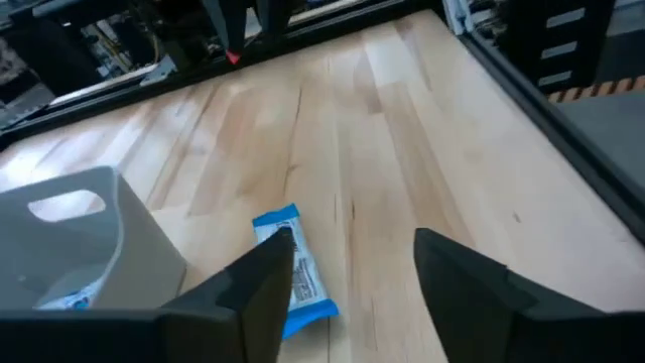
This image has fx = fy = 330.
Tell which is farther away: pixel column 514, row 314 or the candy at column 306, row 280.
the candy at column 306, row 280
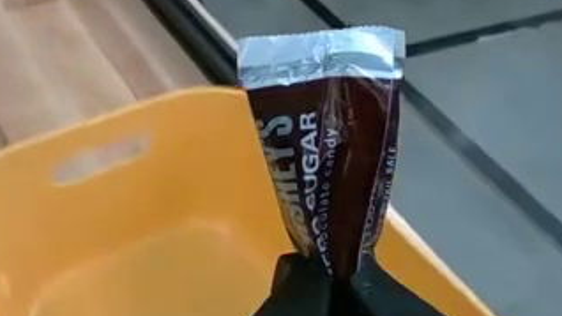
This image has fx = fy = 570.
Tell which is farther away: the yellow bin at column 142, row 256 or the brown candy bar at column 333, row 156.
the yellow bin
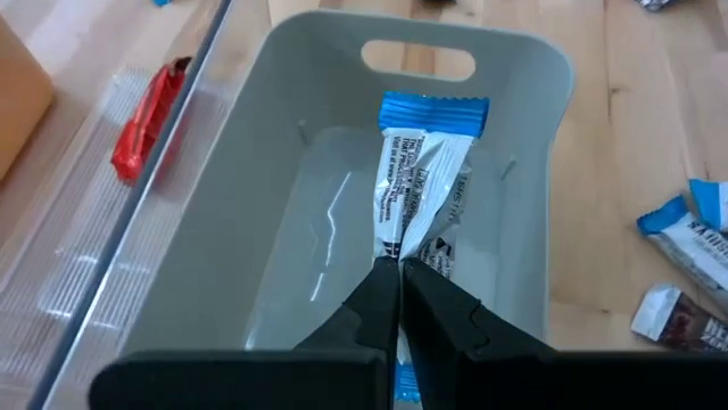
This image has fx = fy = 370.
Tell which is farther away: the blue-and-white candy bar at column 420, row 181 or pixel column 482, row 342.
the blue-and-white candy bar at column 420, row 181
